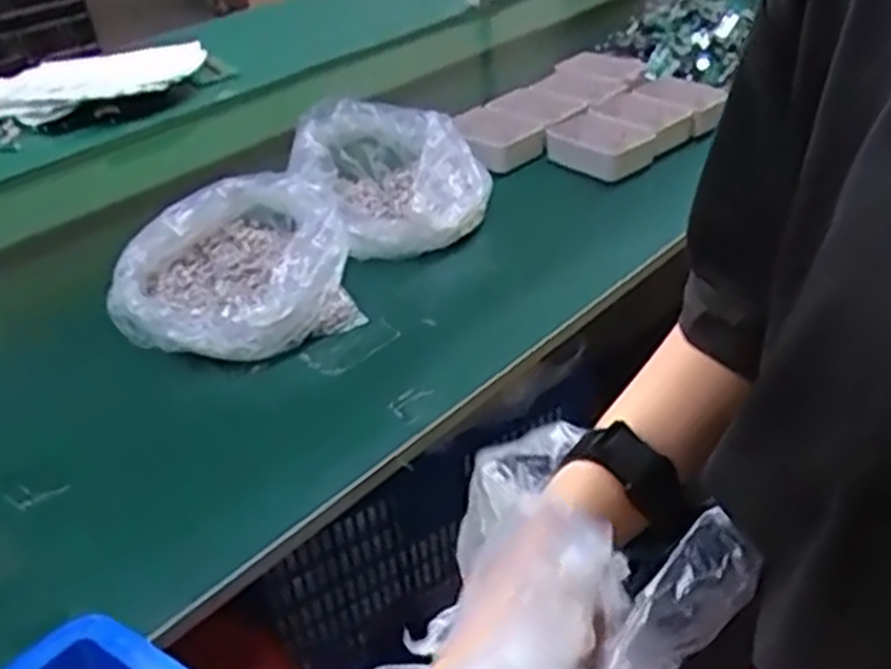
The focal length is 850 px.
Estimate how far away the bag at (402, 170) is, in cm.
103.0
